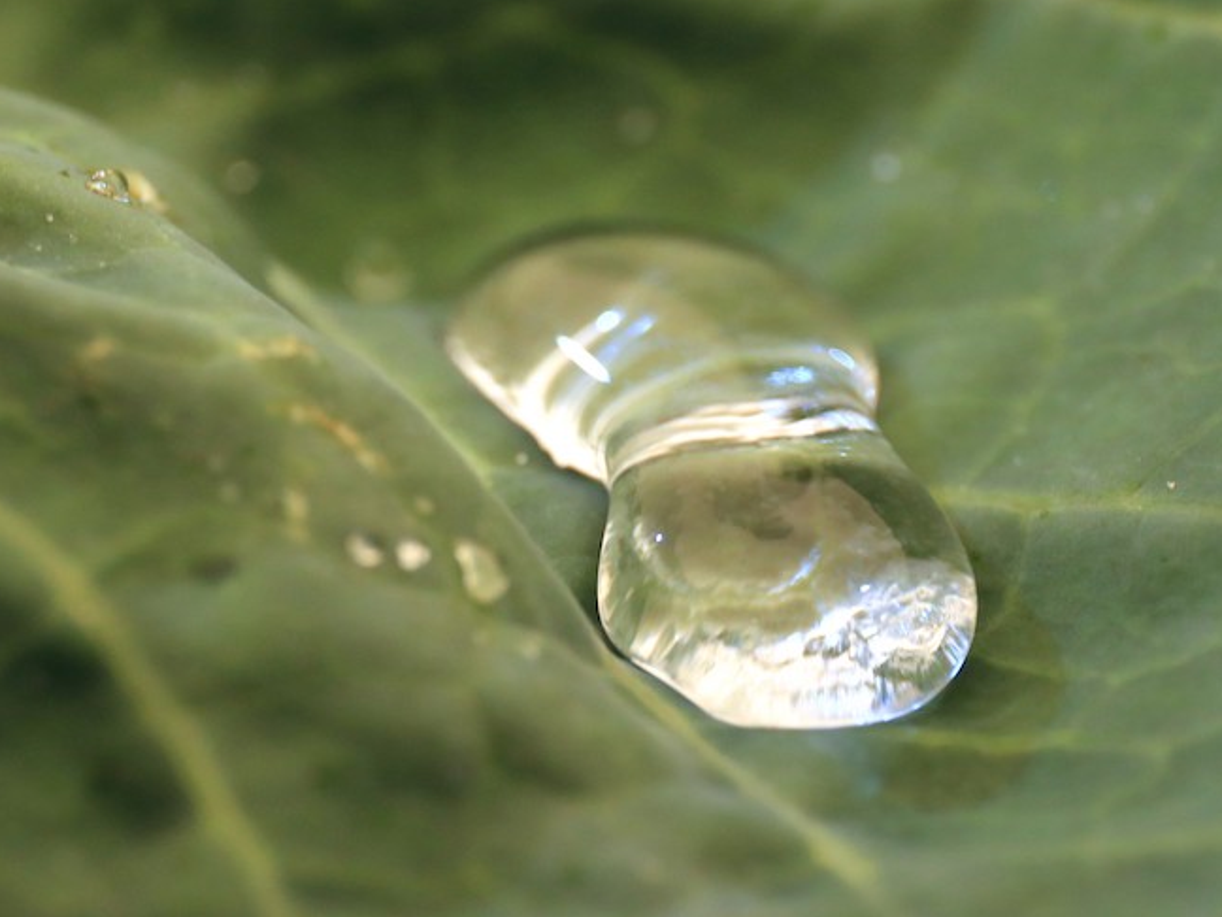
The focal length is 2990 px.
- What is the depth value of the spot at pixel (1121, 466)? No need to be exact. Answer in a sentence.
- In camera coordinates, the spot at pixel (1121, 466) has a depth of 6 cm.
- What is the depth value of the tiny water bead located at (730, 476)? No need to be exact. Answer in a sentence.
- In camera coordinates, the tiny water bead located at (730, 476) has a depth of 6 cm.
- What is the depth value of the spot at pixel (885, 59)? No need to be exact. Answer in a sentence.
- In camera coordinates, the spot at pixel (885, 59) has a depth of 7 cm.
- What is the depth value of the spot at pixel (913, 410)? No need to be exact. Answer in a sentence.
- In camera coordinates, the spot at pixel (913, 410) has a depth of 6 cm.
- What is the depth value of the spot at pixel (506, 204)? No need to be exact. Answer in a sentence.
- In camera coordinates, the spot at pixel (506, 204) has a depth of 7 cm.
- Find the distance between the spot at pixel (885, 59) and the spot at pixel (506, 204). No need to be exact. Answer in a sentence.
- The actual distance between the spot at pixel (885, 59) and the spot at pixel (506, 204) is close to 1 cm.
